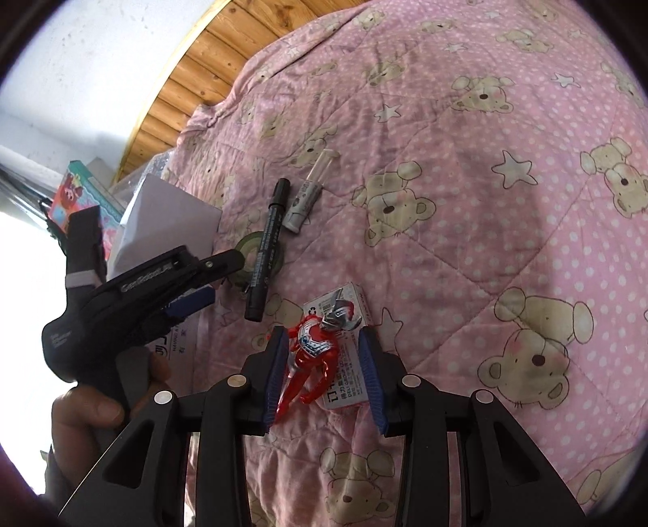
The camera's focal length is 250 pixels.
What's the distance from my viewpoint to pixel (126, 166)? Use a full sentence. Pixel (126, 166) sits 77.0 centimeters from the camera.
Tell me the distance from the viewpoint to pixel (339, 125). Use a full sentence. From the viewpoint of this photo, pixel (339, 125) is 22.1 centimeters away.
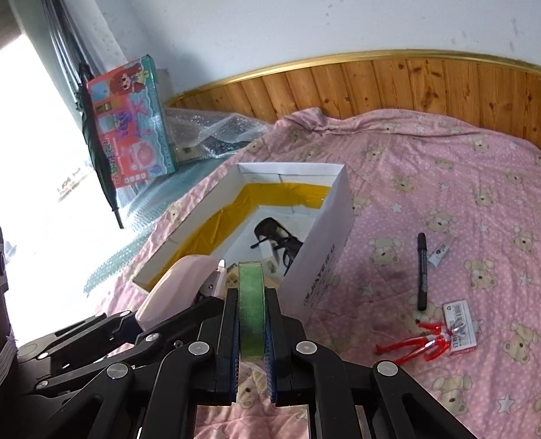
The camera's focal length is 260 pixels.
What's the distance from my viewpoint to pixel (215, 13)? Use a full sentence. Pixel (215, 13) sits 65.6 centimeters from the camera.
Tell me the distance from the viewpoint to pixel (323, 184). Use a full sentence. From the viewpoint of this photo, pixel (323, 184) is 44.7 centimeters away.
